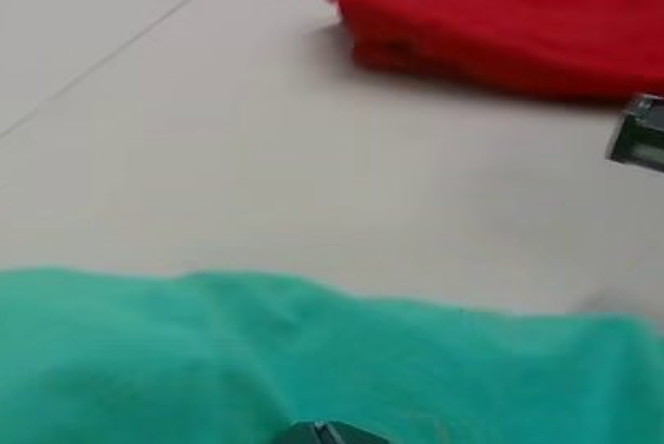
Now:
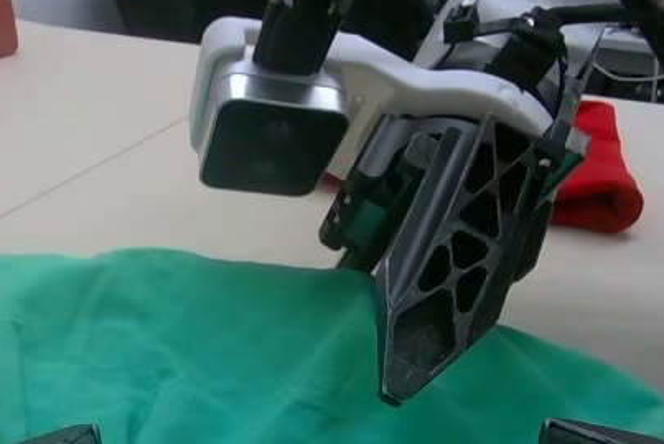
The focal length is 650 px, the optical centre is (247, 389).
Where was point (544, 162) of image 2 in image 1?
moved
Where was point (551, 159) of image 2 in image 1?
moved
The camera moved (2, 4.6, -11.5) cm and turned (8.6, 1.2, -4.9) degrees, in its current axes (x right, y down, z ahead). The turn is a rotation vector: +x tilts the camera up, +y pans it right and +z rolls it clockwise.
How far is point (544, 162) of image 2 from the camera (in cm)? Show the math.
Same point in image 1: it moved, so can't triangulate
Depth by eye ≈ 16.8 cm
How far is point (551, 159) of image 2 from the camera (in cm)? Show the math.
Same point in image 1: it moved, so can't triangulate
Depth by eye ≈ 16.7 cm
